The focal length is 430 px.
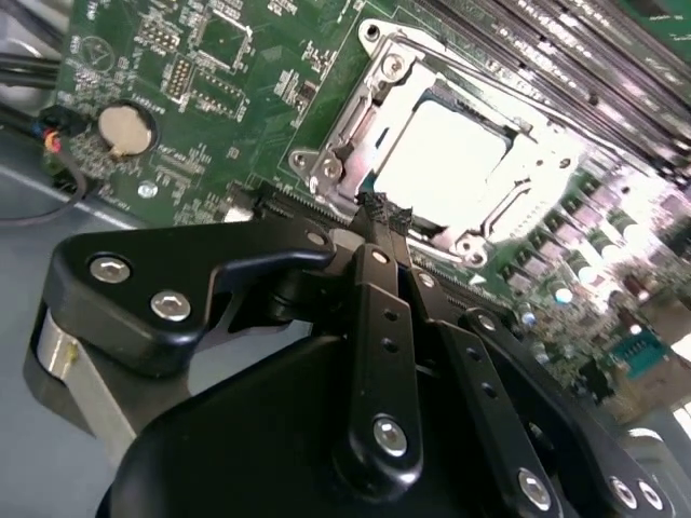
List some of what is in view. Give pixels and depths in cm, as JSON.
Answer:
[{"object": "coin battery", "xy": [126, 127], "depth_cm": 16.7}, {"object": "cpu cover", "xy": [363, 103], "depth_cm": 15.8}]

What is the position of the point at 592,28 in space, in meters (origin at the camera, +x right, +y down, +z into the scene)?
(0.086, -0.079, 0.146)

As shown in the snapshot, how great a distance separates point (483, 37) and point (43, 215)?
175 mm

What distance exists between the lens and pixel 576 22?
14.5 centimetres

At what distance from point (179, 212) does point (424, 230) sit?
0.363 feet

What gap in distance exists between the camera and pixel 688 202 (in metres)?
0.182

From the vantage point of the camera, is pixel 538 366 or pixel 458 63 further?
pixel 458 63

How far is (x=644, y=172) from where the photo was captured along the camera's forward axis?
0.176 metres

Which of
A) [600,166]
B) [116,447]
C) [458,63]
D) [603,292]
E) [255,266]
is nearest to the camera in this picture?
[116,447]

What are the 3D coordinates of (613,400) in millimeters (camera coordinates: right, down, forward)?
(139, 74, 218)

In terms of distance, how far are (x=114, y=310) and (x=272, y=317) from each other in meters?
0.046

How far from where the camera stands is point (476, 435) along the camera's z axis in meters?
0.071

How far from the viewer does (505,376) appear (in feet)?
0.338

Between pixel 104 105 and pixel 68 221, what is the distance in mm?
50

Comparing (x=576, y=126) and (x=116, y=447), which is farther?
(x=576, y=126)

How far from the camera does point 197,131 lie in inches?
6.83

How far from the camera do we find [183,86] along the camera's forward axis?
16.4 centimetres

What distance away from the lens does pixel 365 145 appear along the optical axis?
167 mm
